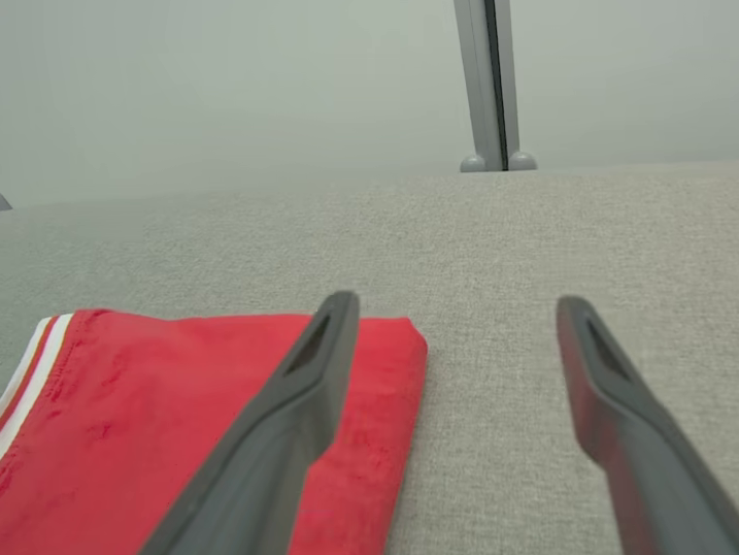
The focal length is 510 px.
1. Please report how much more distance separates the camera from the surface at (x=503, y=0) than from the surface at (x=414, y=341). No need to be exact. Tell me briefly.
Estimated 34 cm.
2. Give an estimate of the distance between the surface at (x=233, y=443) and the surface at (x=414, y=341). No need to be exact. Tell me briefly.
Somewhere around 16 cm.
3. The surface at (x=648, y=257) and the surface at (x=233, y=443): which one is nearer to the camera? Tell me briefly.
The surface at (x=233, y=443) is in front.
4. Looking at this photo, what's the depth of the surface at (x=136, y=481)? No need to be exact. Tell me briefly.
21 cm or so.
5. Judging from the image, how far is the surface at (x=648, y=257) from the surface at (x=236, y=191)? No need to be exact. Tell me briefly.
About 39 cm apart.
